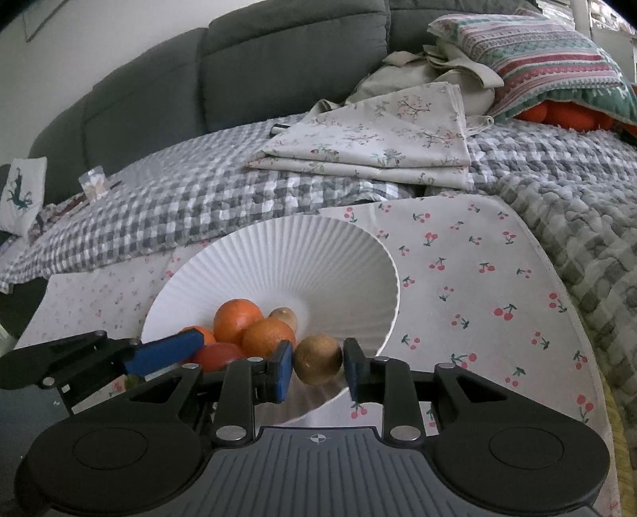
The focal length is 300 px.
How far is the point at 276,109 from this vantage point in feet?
2.355

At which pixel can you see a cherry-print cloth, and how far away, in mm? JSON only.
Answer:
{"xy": [478, 278], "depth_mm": 216}

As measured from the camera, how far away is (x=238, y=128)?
71.7cm

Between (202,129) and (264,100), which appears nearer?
(264,100)

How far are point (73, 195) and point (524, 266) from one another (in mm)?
1462

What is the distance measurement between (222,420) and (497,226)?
0.273 m

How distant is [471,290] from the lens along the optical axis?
212mm

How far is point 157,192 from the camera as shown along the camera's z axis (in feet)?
1.414

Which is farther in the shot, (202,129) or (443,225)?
(202,129)

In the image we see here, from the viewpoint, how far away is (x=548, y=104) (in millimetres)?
360

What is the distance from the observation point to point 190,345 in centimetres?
17.7

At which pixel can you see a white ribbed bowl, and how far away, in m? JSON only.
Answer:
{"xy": [303, 255], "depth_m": 0.279}

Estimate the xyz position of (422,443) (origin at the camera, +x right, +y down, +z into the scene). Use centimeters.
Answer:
(2.2, 3.5, 5.3)

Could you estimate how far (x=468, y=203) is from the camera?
0.922 ft

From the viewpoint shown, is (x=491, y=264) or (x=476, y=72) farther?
(x=476, y=72)

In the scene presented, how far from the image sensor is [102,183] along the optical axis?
0.575m

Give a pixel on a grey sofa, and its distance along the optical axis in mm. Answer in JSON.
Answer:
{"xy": [239, 60], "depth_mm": 682}

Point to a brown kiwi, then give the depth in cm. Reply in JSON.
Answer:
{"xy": [319, 364], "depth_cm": 12.8}

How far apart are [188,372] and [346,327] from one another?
0.142 m

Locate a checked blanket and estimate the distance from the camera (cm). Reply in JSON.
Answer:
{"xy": [191, 191], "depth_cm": 40.9}

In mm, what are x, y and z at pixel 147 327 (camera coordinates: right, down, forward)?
(-149, 46, 225)

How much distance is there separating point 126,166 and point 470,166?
105.7 centimetres
